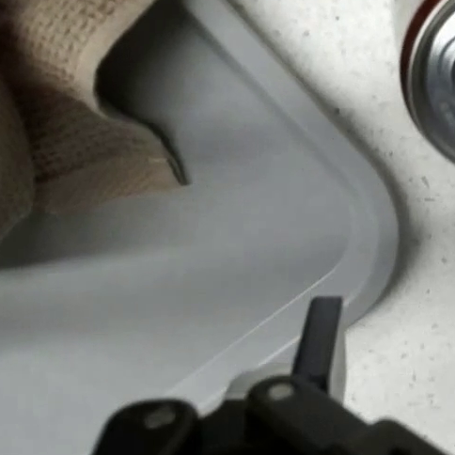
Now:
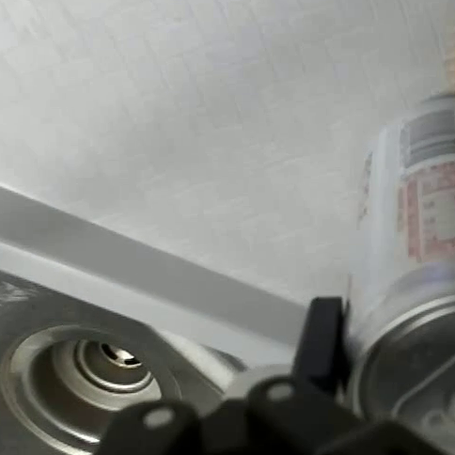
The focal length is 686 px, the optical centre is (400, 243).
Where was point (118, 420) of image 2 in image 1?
on the gripper
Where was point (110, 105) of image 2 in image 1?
out of view
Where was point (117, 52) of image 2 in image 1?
out of view
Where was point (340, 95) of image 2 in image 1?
out of view
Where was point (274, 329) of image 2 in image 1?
out of view
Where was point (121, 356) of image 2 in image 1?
out of view
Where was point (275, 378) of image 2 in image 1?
on the gripper
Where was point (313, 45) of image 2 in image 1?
out of view
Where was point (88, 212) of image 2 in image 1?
out of view
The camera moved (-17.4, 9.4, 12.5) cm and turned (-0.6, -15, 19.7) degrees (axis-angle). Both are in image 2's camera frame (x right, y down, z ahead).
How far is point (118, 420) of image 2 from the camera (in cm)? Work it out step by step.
Match in image 1: it moves with the camera, so can't triangulate
Depth by eye ≈ 10.6 cm
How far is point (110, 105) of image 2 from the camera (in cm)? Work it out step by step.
Match in image 1: out of view, so can't triangulate
Depth by eye ≈ 21.0 cm
